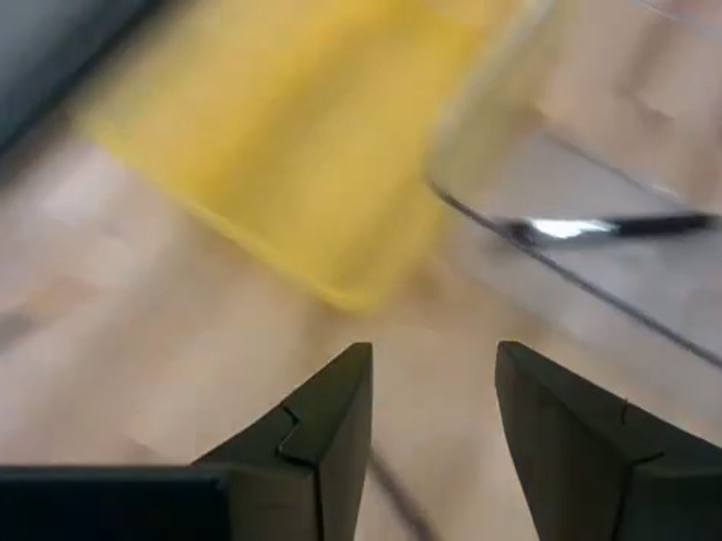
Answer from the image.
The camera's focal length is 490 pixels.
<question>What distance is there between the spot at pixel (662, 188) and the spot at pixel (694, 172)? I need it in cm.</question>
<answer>2.8 centimeters.</answer>
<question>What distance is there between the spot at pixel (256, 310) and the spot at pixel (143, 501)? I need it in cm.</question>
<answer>27.1 centimeters.</answer>
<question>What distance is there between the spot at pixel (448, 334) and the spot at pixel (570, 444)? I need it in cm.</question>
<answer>22.2 centimeters.</answer>
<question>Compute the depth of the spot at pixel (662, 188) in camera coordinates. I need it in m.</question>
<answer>0.314 meters.</answer>
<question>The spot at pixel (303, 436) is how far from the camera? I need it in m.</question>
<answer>0.065 meters.</answer>
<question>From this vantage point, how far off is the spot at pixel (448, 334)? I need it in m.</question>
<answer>0.290 meters.</answer>
